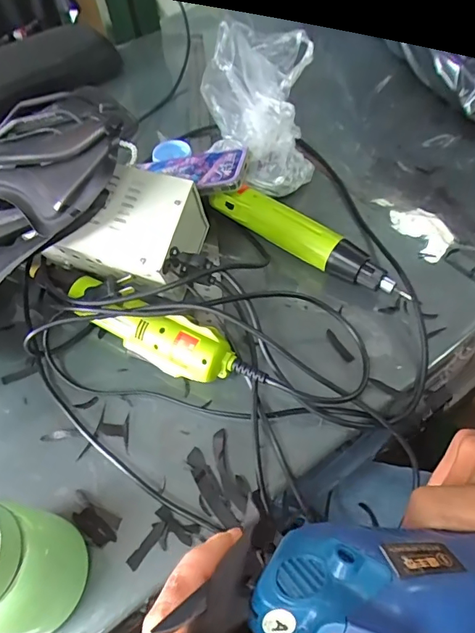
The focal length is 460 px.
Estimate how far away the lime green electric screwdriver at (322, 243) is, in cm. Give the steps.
Edges: (217, 192), (411, 299)
Physical span across the view: about 23.1 cm
Span in the image = sqrt((411 - 217)^2 + (299 - 192)^2) = 222 px
Distance = focal length * physical span / span in the image = 460 * 23.1 / 222 = 47.9 cm
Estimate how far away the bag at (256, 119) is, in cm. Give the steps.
Edges: (258, 32), (258, 189)
Physical span across the view: about 18.6 cm
Span in the image = 189 - 32 = 157 px
Distance = focal length * physical span / span in the image = 460 * 18.6 / 157 = 54.5 cm
